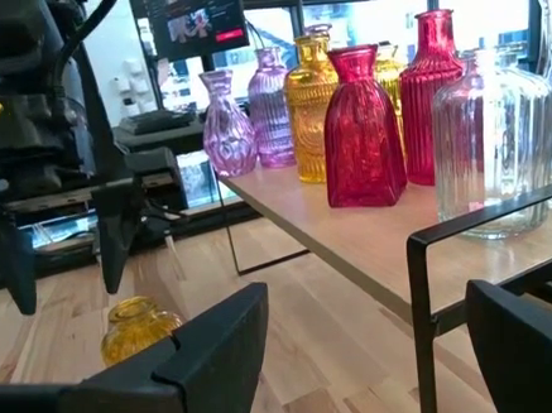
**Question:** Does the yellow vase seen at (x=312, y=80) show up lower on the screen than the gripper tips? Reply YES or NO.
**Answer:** NO.

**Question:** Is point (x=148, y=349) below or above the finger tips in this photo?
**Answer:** In the photo, point (x=148, y=349) is below the finger tips.

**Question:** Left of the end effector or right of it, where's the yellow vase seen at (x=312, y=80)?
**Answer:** My answer: left.

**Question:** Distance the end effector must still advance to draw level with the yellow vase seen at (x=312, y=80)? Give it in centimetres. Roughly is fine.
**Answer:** The yellow vase seen at (x=312, y=80): 28 cm.

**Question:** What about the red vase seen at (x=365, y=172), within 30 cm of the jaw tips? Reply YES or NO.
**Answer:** YES

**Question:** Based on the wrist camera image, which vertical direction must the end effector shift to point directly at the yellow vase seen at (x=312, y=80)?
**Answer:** Up, in the camera frame.

